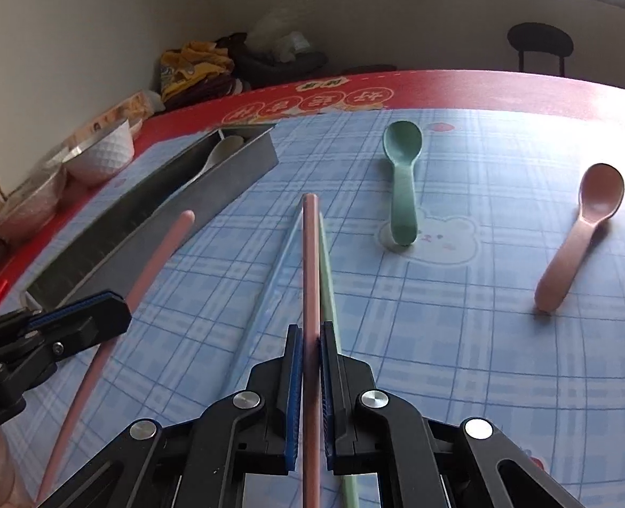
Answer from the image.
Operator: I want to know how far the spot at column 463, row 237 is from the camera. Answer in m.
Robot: 0.189 meters.
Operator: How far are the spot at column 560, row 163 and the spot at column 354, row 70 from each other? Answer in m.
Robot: 1.081 meters.
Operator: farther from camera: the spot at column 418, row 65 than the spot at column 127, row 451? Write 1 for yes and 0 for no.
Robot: 1
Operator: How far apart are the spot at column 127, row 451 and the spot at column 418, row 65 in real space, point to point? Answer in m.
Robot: 1.325 meters.
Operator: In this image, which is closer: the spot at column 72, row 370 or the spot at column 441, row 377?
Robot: The spot at column 441, row 377.
